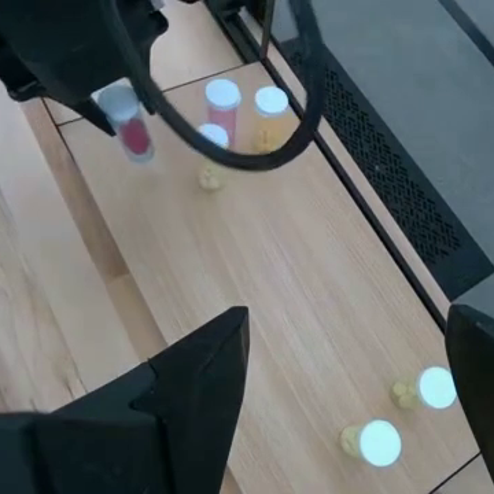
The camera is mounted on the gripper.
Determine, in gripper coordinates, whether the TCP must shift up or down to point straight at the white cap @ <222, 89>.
up
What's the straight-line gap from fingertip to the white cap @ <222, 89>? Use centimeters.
~28.9 centimetres
